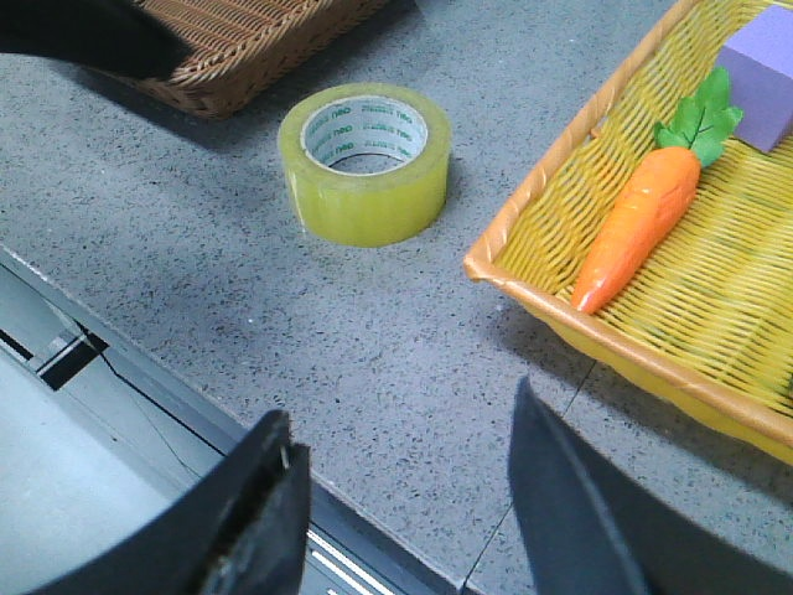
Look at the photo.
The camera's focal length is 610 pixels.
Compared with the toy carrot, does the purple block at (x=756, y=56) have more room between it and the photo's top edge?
no
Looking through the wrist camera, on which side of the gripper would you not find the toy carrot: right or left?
left
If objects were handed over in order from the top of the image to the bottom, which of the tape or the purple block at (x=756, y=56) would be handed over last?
the tape
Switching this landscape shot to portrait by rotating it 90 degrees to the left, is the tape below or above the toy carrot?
below
